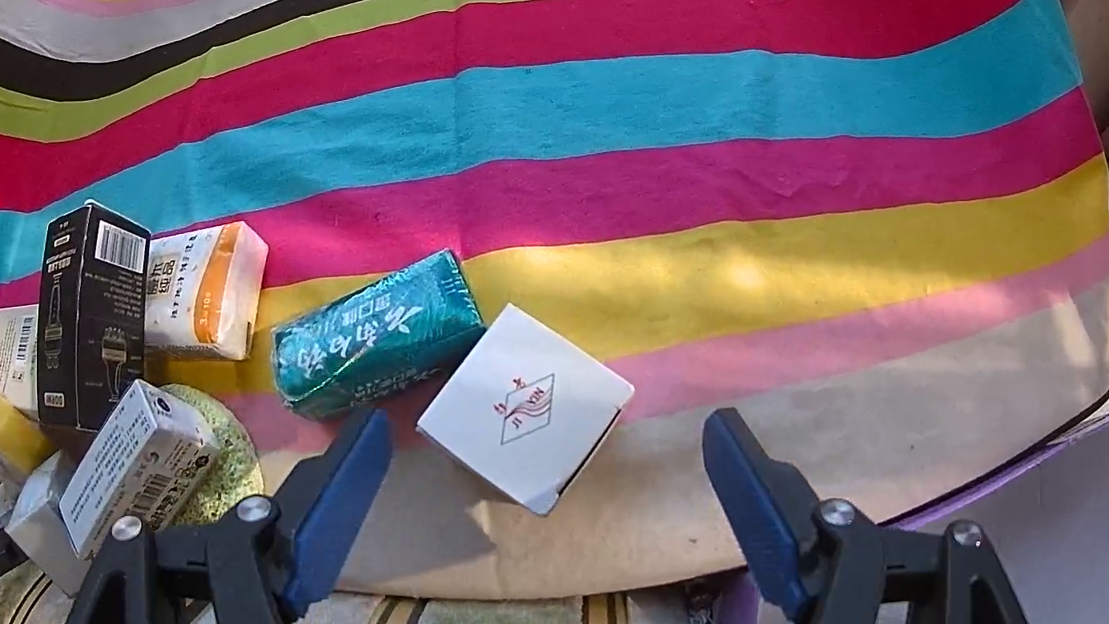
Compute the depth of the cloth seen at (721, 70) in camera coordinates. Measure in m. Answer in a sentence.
The cloth seen at (721, 70) is at a depth of 0.224 meters.

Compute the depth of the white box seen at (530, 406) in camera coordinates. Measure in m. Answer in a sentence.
The white box seen at (530, 406) is at a depth of 0.116 meters.

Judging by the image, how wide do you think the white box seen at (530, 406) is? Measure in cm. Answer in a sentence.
From the image, the width of the white box seen at (530, 406) is estimated at 3.9 centimeters.

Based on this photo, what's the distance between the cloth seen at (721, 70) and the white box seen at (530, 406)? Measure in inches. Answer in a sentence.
Measured point to point, the cloth seen at (721, 70) and the white box seen at (530, 406) are 7.8 inches apart.

